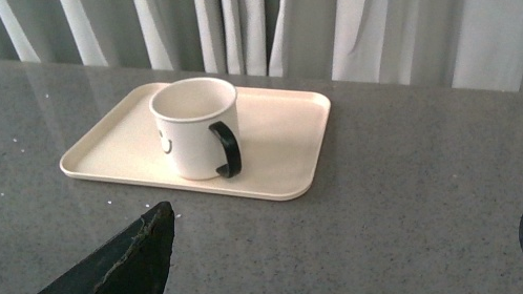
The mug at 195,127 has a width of 8 cm.
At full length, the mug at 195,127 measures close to 12 cm.
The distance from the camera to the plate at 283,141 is 54 cm.
